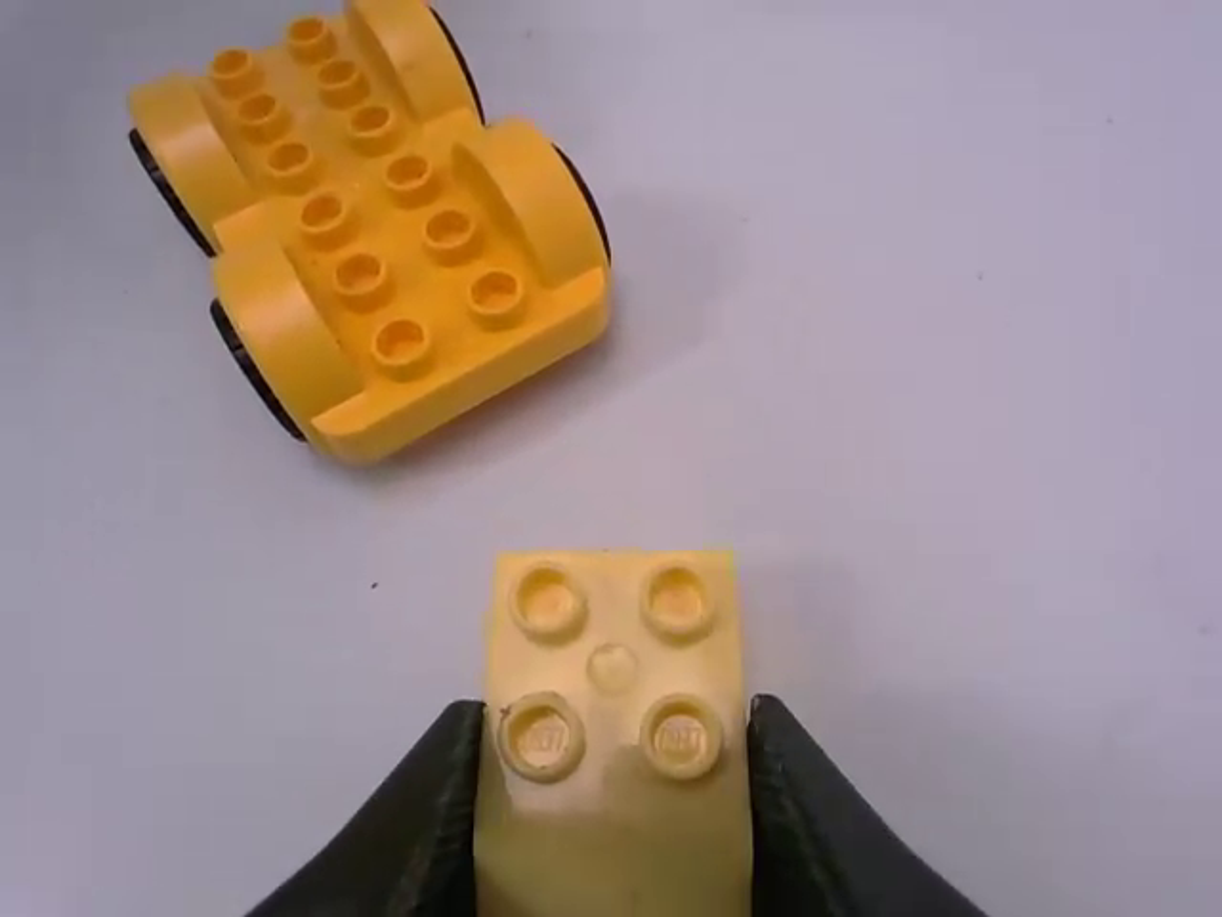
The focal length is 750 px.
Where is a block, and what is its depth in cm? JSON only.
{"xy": [613, 810], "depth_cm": 8.2}
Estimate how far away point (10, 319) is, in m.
0.15
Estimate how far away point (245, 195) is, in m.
0.13
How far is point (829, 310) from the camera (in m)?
0.14
